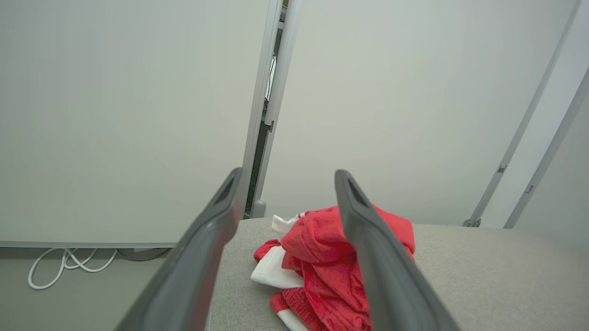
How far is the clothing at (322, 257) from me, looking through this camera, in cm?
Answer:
Roughly 22.2 cm
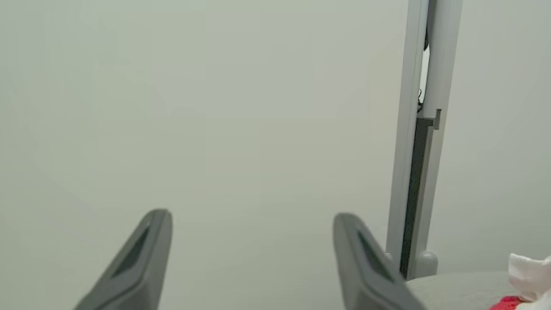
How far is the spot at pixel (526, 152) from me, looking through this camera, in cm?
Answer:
Roughly 71.6 cm
